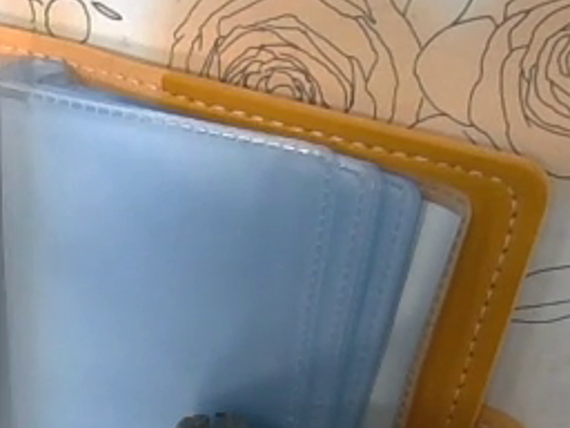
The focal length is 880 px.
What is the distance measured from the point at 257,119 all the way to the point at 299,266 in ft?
0.075

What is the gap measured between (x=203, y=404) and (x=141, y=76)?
0.181 ft

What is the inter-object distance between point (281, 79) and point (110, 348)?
0.055 meters

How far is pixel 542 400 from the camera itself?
13.6cm

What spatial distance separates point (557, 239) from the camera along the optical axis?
12.7cm

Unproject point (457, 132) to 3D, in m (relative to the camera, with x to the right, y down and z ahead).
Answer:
(0.024, -0.011, 0.127)

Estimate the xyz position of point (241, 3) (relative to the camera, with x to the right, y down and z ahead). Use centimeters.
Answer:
(-0.7, -3.0, 13.1)

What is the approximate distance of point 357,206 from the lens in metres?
0.127

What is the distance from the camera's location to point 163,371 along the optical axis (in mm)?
147

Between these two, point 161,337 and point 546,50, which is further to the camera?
point 161,337

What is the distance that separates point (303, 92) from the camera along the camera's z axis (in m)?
0.132

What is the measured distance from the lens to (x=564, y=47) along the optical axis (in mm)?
119

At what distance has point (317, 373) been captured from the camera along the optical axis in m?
0.138

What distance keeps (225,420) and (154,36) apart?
6.1 cm

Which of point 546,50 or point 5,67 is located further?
point 5,67

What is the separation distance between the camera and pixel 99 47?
0.462ft

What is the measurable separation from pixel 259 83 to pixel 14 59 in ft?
0.137

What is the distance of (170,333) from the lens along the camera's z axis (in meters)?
0.144

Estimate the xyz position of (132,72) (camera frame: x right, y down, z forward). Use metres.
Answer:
(-0.024, -0.022, 0.139)
